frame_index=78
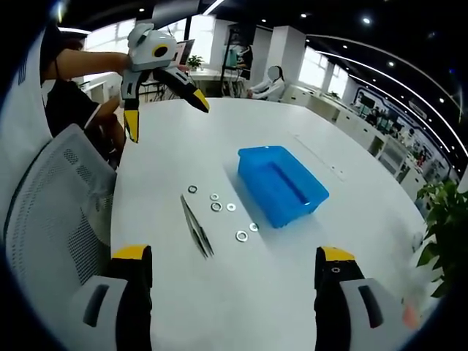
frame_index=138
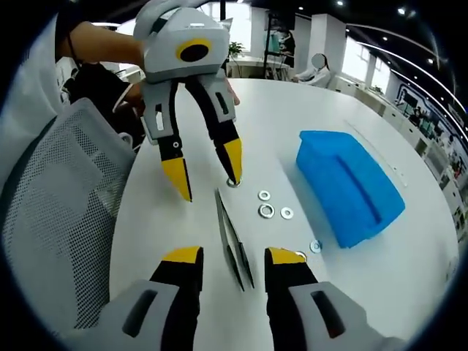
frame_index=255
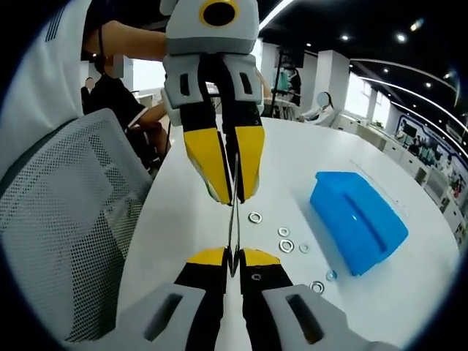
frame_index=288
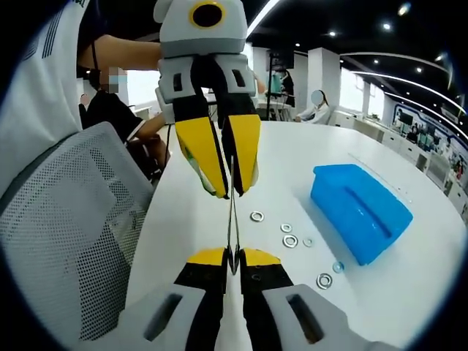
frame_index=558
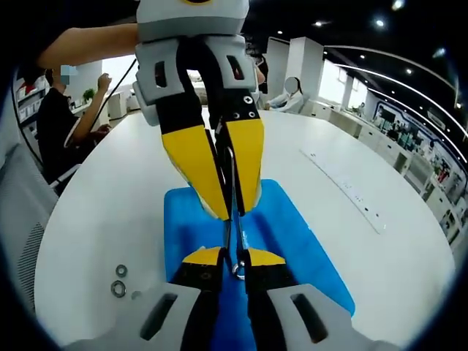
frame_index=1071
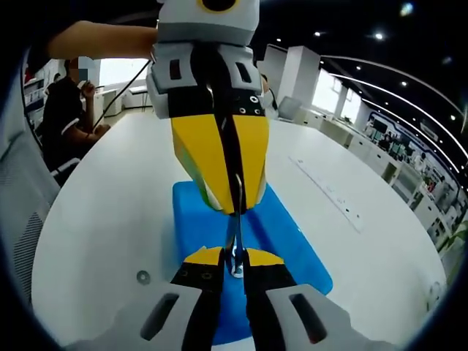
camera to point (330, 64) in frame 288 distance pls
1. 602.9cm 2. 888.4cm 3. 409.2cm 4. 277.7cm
4
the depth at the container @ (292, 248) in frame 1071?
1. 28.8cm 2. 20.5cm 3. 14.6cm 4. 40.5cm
3
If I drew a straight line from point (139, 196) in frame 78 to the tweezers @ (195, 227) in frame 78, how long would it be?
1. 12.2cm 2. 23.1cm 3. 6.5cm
1
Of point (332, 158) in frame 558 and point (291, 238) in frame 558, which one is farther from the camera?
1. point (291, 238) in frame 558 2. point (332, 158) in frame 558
2
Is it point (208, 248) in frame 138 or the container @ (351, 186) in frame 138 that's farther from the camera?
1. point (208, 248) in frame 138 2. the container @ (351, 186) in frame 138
2
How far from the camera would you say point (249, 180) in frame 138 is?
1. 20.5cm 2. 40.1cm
1
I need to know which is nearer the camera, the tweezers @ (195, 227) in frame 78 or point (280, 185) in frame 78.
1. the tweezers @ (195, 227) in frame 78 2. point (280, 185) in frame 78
1
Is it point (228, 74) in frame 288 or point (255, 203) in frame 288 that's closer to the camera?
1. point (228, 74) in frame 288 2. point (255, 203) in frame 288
1
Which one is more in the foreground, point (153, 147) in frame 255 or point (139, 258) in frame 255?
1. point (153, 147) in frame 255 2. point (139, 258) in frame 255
2
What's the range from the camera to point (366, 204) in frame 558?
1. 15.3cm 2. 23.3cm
2
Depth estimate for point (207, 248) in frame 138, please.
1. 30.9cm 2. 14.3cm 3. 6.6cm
2
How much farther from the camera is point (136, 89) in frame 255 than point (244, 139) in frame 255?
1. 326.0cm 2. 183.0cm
1
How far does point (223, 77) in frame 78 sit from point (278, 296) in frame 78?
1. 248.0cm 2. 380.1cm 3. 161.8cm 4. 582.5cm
1
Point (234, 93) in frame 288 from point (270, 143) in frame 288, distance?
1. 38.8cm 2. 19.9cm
1
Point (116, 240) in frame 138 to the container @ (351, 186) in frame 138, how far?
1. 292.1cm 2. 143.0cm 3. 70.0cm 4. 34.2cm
4
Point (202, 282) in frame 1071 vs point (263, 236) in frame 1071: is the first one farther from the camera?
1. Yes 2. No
2
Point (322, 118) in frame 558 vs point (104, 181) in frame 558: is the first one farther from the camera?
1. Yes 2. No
1
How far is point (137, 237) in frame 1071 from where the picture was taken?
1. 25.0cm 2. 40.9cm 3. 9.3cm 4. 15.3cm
4
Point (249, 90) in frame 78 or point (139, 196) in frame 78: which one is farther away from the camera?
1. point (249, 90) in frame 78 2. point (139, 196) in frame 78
1
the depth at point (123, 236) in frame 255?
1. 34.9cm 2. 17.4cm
2
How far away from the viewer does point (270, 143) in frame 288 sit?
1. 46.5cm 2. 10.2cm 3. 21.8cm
1
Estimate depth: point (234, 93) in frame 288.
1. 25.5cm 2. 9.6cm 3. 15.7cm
2
